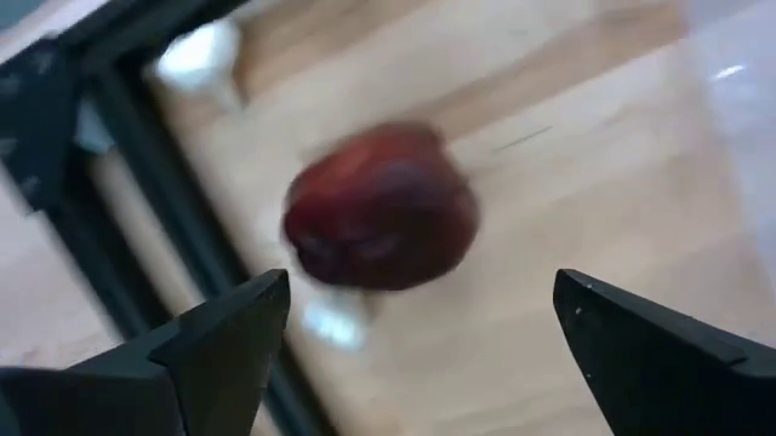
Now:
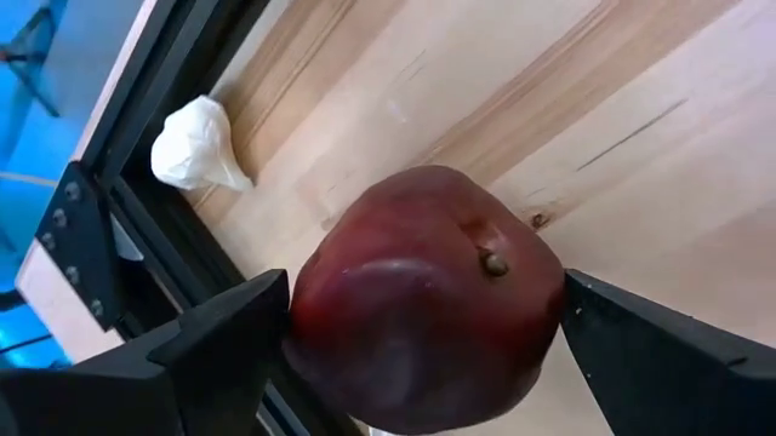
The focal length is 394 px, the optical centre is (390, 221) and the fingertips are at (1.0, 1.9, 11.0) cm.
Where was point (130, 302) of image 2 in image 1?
[71, 186]
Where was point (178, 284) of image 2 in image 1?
[145, 181]
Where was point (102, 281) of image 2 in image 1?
[47, 160]
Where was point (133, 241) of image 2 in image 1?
[105, 128]
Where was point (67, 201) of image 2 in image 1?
[28, 73]
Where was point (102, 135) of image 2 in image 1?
[99, 21]
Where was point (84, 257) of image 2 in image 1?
[29, 131]
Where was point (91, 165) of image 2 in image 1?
[74, 44]
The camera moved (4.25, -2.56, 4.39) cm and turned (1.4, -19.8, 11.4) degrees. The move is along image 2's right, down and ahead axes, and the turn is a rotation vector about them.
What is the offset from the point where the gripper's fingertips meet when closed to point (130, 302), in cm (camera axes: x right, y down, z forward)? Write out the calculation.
Match in image 1: (71, 186)
Lens distortion: small
With the camera's turn undone = (71, 186) rotated by (-1.4, 19.8, -11.4) degrees = (253, 241)
Parallax in x = 253 − 130 = 123 px
Pixels from centre = 253 − 390 = -137 px
Depth = (focal length × move right − pixels from centre × move ahead) / parallax = (394 × 4.25 − (-137) × 4.39) / 123 = (1674.5 − (-601.43)) / 123 = 2275.93 / 123 = 18.5 cm
Right of the camera ≈ -12.4 cm
Down from the camera ≈ 3.8 cm
From the fingertips = (right, down, depth) − fingertips = (-12.4, 3.8, 18.5) − (1.0, 1.9, 11.0) = (-13.4, 1.9, 7.5) cm
Is that point where the fingertips would close? no
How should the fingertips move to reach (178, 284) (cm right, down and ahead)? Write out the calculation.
Match in image 1: (145, 181)
Lens distortion: small
With the camera's turn undone = (145, 181) rotated by (-1.4, 19.8, -11.4) degrees = (304, 226)
Parallax in x = 304 − 178 = 126 px
Pixels from centre = 304 − 390 = -86 px
Depth = (focal length × move right − pixels from centre × move ahead) / parallax = (394 × 4.25 − (-86) × 4.39) / 126 = (1674.5 − (-377.54)) / 126 = 2052.04 / 126 = 16.3 cm
Right of the camera = (x − centre x) × depth / focal length = (178 − 390) × 16.3 / 394 = -8.8 cm
Down from the camera = (y − centre y) × depth / focal length = (284 − 221) × 16.3 / 394 = 2.6 cm
From the fingertips = (right, down, depth) − fingertips = (-8.8, 2.6, 16.3) − (1.0, 1.9, 11.0) = (-9.8, 0.7, 5.3) cm
Is that point where the fingertips would close? no
